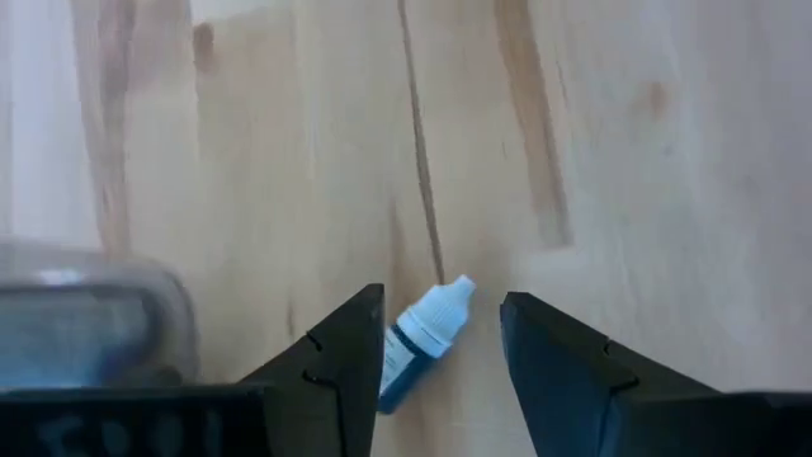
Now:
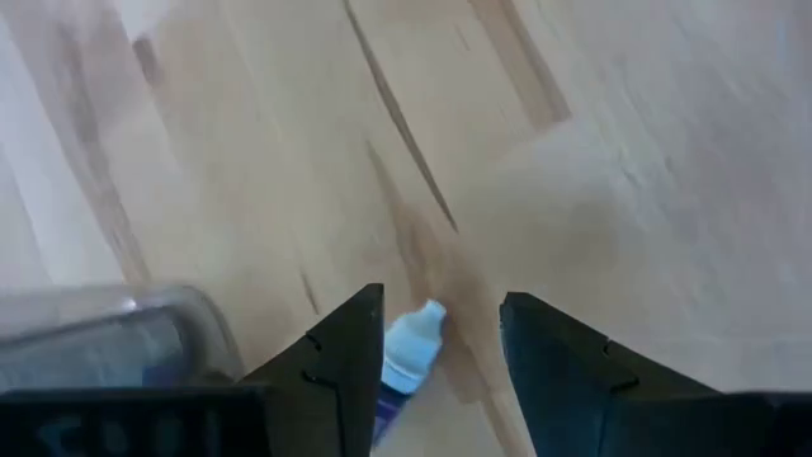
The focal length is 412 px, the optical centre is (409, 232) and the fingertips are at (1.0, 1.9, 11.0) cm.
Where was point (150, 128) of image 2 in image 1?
[182, 109]
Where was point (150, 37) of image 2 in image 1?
[215, 26]
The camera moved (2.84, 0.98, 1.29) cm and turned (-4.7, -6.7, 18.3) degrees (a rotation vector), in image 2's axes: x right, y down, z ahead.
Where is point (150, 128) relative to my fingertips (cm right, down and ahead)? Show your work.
In image 1: (182, 109)
Lens distortion: small
Corrected for the turn = (182, 109) rotated by (4.7, 6.7, -18.3) degrees = (206, 148)
Shift in x = 206 - 150 = 56 px
Pixels from centre = 206 - 409 = -203 px
Depth = (focal length * move right - pixels from centre * move ahead) / shift = (412 * 2.84 - (-203) * 1.29) / 56 = (1170.08 - (-261.87)) / 56 = 1431.95 / 56 = 25.6 cm
Right of the camera: about -16.3 cm
Down from the camera: about -6.5 cm
Offset = (right, down, depth) - fingertips = (-16.3, -6.5, 25.6) - (1.0, 1.9, 11.0) = (-17.3, -8.4, 14.6) cm
Is that point where the fingertips would close? no
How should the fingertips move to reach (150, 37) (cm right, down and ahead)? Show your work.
In image 1: (215, 26)
Lens distortion: small
Corrected for the turn = (215, 26) rotated by (4.7, 6.7, -18.3) degrees = (206, 59)
Shift in x = 206 - 150 = 56 px
Pixels from centre = 206 - 409 = -203 px
Depth = (focal length * move right - pixels from centre * move ahead) / shift = (412 * 2.84 - (-203) * 1.29) / 56 = (1170.08 - (-261.87)) / 56 = 1431.95 / 56 = 25.6 cm
Right of the camera: about -16.4 cm
Down from the camera: about -12.2 cm
Offset = (right, down, depth) - fingertips = (-16.4, -12.2, 25.6) - (1.0, 1.9, 11.0) = (-17.4, -14.1, 14.6) cm
Is that point where the fingertips would close? no
